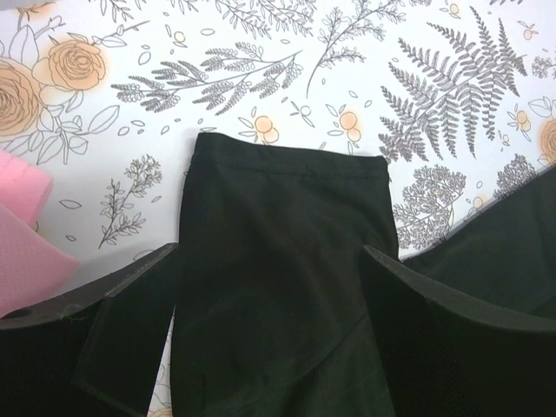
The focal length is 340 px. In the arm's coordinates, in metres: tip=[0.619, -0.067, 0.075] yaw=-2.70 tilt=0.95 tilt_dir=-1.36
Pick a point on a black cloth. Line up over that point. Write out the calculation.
Black cloth: at (273, 340)
Where the gripper would land: (240, 245)
Error right in the image: about 0.021 m
Error up in the image: about -0.059 m
Image right, in the arm's axes = (cos(yaw), sin(yaw)) = (cos(-2.70), sin(-2.70)) = (-0.904, -0.427)
Image up, in the arm's axes = (-sin(yaw), cos(yaw)) = (0.427, -0.904)
Move = error right * image right + error up * image up = 0.021 * (-0.904, -0.427) + (-0.059) * (0.427, -0.904) = (-0.044, 0.044) m
New position = tip + move = (0.619, -0.067) + (-0.044, 0.044) = (0.575, -0.023) m
Length of the move = sqrt((-0.044)^2 + 0.044^2) = 0.062 m
Lined up to begin with (within 0.02 m)? 0.062 >= 0.02, so no
